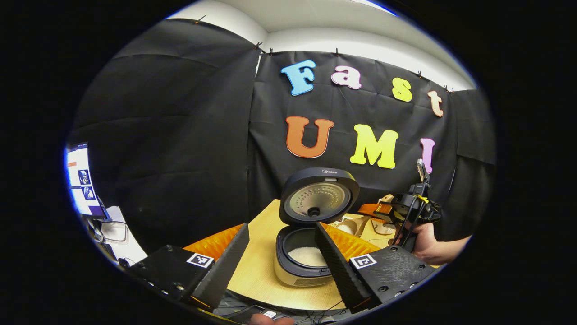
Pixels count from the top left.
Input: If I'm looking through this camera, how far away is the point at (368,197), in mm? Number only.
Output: 843
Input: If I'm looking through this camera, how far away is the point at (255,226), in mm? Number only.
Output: 580
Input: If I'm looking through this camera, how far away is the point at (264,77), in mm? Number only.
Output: 887
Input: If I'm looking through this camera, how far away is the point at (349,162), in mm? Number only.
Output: 865
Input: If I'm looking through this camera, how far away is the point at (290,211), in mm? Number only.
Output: 400
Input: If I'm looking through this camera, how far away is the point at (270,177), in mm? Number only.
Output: 996
